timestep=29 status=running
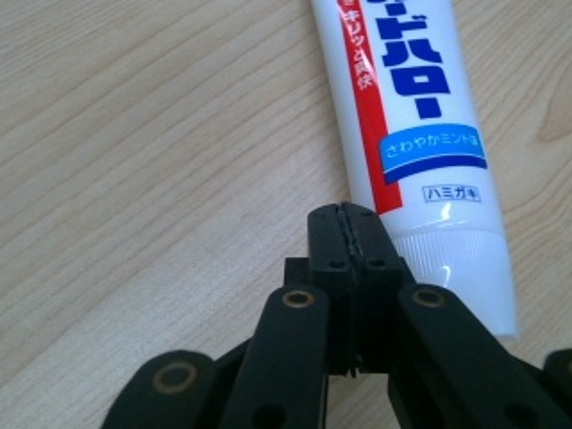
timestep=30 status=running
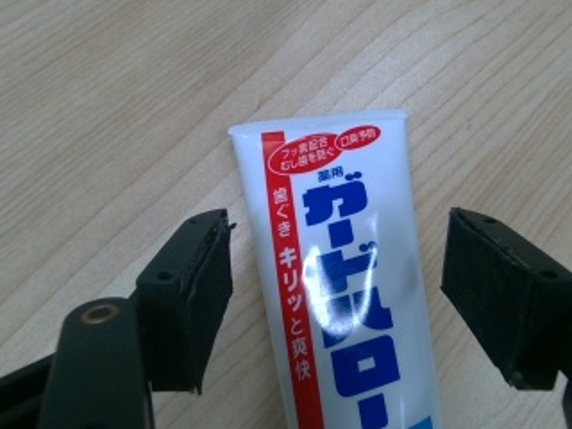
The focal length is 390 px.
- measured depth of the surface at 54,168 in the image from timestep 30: 14.1 cm
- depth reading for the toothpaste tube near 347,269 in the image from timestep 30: 11.0 cm
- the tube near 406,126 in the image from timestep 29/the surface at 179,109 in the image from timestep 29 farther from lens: The surface at 179,109 in the image from timestep 29
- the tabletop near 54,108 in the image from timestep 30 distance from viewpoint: 14.4 cm
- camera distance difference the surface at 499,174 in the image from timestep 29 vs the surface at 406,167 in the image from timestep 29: 3.0 cm
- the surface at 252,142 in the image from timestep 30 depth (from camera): 12.6 cm
